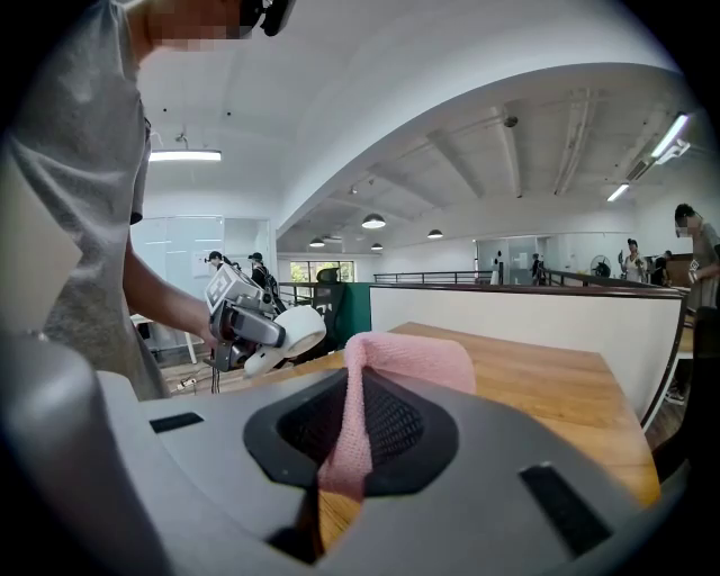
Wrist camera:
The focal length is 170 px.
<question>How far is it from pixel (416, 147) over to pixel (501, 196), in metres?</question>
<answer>3.38</answer>
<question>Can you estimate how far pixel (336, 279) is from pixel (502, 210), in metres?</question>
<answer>5.54</answer>
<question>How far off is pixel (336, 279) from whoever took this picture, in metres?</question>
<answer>1.65</answer>
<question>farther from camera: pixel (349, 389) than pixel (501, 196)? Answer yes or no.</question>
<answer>no</answer>
